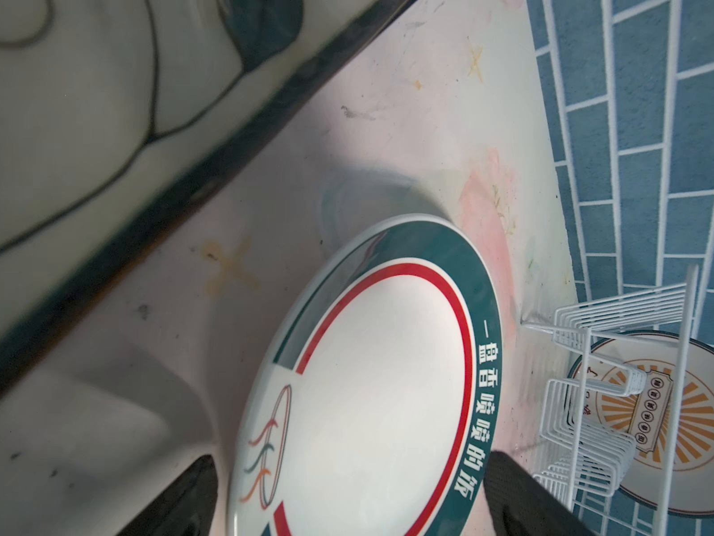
[request] need distance the surface at <336, 330> to the orange sunburst at pixel <697, 423>
Measure in cm.
[reply] ~47.4cm.
[request] Please verify whether the lens is less than 70cm from the orange sunburst at pixel <697, 423>.
[reply] Yes.
[request] The surface at <488, 360> from the surface at <346, 295>, distance, in cm?
[reply] ~14.2cm.
[request] Relative to the camera, is the surface at <346, 295> nearer than the surface at <429, 165>?
[reply] Yes.
[request] Is the surface at <488, 360> further back in the scene than the surface at <619, 182>?
[reply] No.
